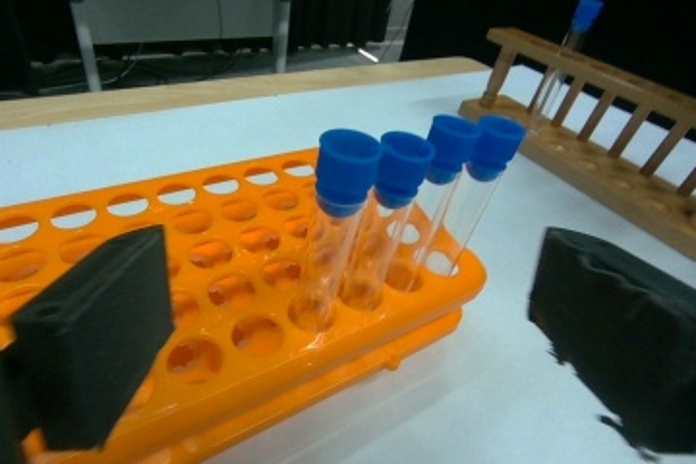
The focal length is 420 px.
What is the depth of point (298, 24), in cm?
225.0
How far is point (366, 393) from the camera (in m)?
0.189
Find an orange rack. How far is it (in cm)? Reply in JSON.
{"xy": [244, 368], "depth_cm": 13.7}
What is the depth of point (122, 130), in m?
0.331
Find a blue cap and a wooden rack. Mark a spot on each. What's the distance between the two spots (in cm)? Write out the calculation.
Blue cap: at (348, 149), depth ≈ 10.9 cm
Wooden rack: at (660, 205), depth ≈ 32.3 cm
Offset across the image ≈ 26.1 cm
Depth offset = 32.3 - 10.9 = 21.4 cm
Total distance = sqrt(offset across the image^2 + depth offset^2) = sqrt(26.1^2 + 21.4^2) = 33.8 cm
